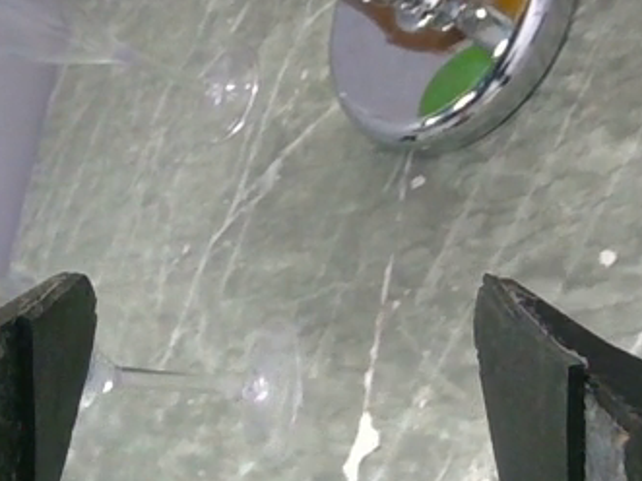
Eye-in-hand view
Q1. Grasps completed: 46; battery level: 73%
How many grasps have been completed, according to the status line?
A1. 46 grasps

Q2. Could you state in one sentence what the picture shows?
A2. The picture shows clear stemmed glasses lying on a grey-green marbled surface, with a shiny chrome object at the top and dark gripper fingers at the lower edges.

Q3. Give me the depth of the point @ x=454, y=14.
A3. 15.1 inches

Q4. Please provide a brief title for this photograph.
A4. Clear stemmed glasses on a marbled surface

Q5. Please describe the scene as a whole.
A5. The view looks down on a grey-green surface with pale, marble-like veins. Transparent stemmed glasses lie towards the left, and a round, reflective chrome object is at the top. Two dark gripper fingers extend into view from the lower left and lower right.

